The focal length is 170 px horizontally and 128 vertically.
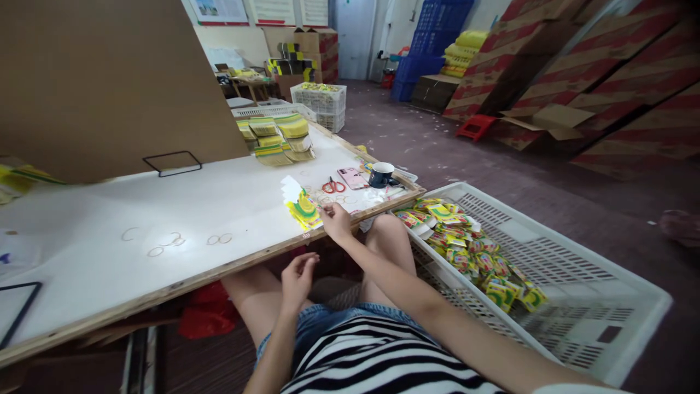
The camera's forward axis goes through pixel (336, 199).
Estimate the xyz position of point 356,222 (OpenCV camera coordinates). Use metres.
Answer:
(0.060, 0.092, 0.521)

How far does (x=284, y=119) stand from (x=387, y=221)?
59.1cm

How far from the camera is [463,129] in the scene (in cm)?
231.7

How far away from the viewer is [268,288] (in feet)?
1.471

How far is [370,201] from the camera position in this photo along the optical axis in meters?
0.574

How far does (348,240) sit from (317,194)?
298mm

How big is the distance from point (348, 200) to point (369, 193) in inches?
3.08

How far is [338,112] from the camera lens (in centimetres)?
201.7

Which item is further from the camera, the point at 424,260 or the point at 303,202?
the point at 424,260

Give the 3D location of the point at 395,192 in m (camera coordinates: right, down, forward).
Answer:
(0.211, -0.034, 0.623)

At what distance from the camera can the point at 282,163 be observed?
27.22 inches

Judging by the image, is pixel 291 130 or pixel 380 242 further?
pixel 291 130

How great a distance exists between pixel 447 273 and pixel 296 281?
0.428 m

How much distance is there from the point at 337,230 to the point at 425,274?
47.0 cm

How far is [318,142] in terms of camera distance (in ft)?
2.915

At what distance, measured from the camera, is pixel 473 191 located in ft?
2.397

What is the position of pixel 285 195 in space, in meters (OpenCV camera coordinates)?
(-0.134, -0.014, 0.469)

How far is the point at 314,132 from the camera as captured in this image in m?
0.967

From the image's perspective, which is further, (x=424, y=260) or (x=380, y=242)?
(x=424, y=260)

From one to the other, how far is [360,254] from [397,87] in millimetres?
4113

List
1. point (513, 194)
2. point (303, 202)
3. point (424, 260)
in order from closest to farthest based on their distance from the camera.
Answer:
point (303, 202)
point (424, 260)
point (513, 194)

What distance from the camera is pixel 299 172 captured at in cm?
70.7

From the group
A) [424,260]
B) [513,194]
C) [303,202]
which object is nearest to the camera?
[303,202]
